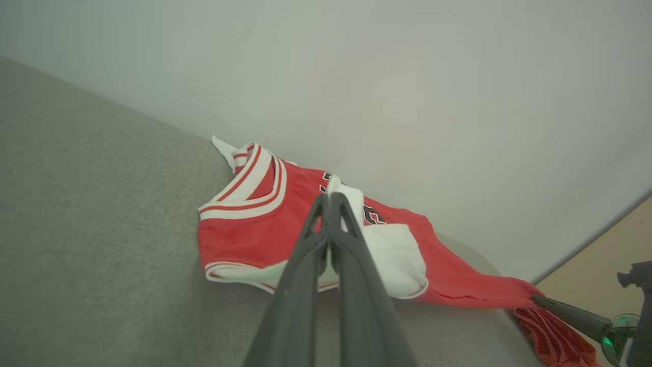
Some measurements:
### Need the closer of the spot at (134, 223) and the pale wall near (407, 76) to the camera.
The spot at (134, 223).

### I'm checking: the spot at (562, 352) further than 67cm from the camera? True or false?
False.

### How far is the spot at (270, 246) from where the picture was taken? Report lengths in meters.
0.207m.

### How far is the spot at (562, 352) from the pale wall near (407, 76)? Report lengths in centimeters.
52.3cm.

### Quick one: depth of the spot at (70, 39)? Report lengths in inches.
13.3in.

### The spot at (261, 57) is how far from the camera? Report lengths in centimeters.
41.8cm.

